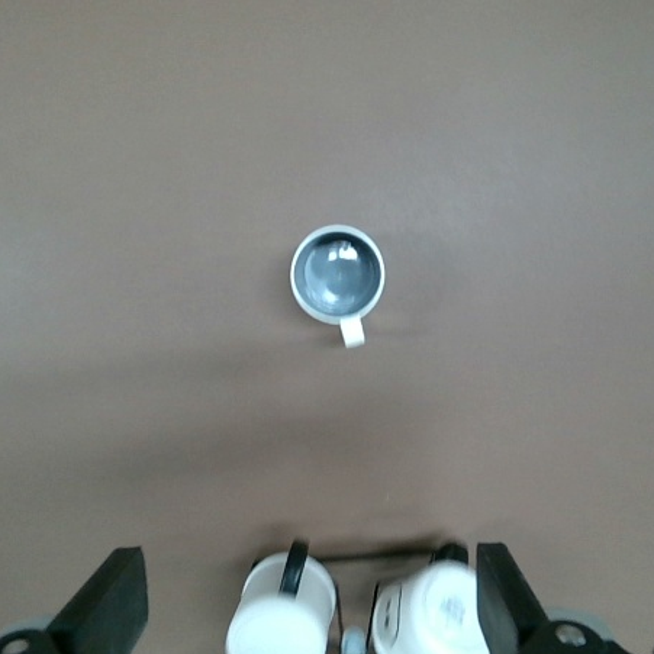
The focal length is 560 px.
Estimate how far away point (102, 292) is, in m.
0.586
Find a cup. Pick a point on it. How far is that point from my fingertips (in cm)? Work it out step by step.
Where the fingertips would meet: pixel (311, 554), depth ≈ 16.4 cm
Cup: pixel (279, 630), depth ≈ 48.3 cm
Forward = object depth − fingertip depth = 48.3 − 16.4 = 31.9 cm
Right of the fingertips ≈ -5.0 cm
Down from the fingertips ≈ 18.3 cm
Distance = √(forward² + right² + down²) = √(31.9² + (-5.0)² + 18.3²) = 37.1 cm
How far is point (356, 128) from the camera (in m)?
0.558
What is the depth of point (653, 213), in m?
0.565
